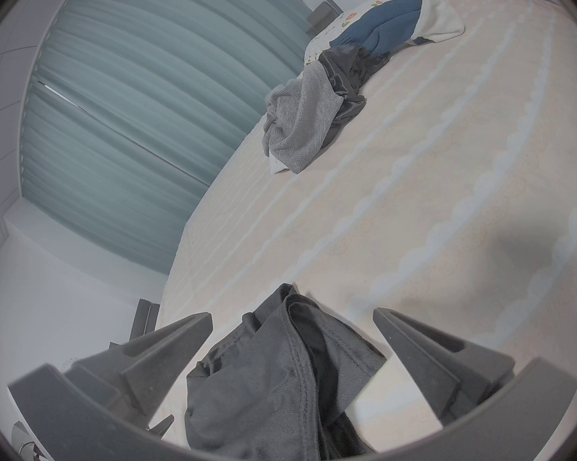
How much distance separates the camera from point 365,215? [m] 0.163 meters.
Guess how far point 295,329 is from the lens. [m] 0.137 meters.
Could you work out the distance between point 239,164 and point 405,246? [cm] 75.3 centimeters.
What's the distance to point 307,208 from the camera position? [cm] 23.6 centimeters.
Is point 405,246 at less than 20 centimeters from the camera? Yes.
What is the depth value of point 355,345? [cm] 11.2 centimeters.
